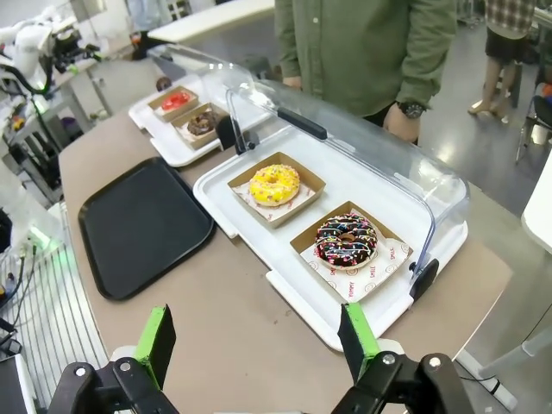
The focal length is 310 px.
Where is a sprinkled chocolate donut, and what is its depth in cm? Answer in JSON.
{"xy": [346, 239], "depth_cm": 46.5}
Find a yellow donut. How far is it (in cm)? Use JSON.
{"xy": [274, 185], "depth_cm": 54.5}
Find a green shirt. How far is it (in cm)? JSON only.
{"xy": [363, 55], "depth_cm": 59.1}
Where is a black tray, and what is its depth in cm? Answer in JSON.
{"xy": [144, 223], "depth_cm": 62.3}
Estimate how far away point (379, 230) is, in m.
0.46
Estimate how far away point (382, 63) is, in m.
0.60
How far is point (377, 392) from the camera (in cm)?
7.7
